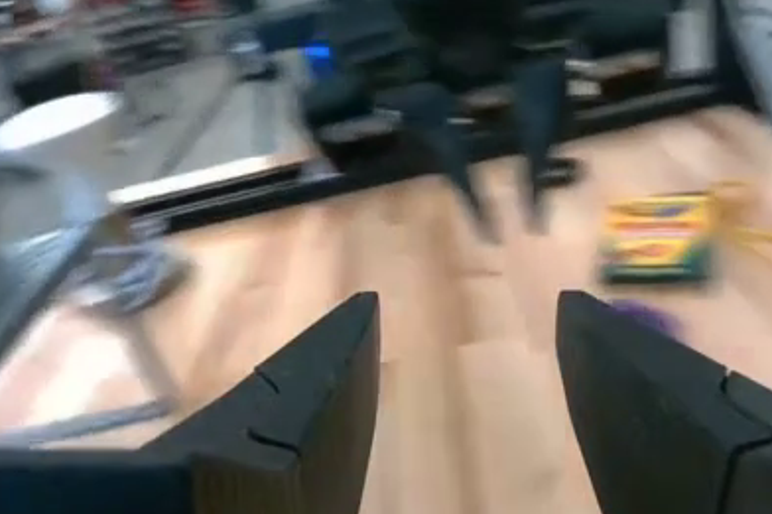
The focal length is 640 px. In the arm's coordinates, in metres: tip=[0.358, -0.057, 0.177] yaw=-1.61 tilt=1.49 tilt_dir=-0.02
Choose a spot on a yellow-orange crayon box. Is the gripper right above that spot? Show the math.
Yellow-orange crayon box: pixel (658, 227)
Going straight down, the gripper lands: below the picture
Offset right in the picture ~ 0.131 m
Offset up in the picture ~ 0.319 m
Picture right, in the arm's axes = (cos(yaw), sin(yaw)) = (cos(-1.61), sin(-1.61)) = (-0.039, -0.999)
Picture up, in the arm's axes = (-sin(yaw), cos(yaw)) = (0.999, -0.039)
Move = offset right * picture right + offset up * picture up = 0.131 * (-0.039, -0.999) + 0.319 * (0.999, -0.039) = (0.314, -0.143) m
Target = tip + move = (0.358, -0.057) + (0.314, -0.143) = (0.672, -0.200) m
Length of the move = sqrt(0.314**2 + (-0.143)**2) = 0.345 m
Lined up (within 0.02 m)? 0.345 >= 0.02, so no
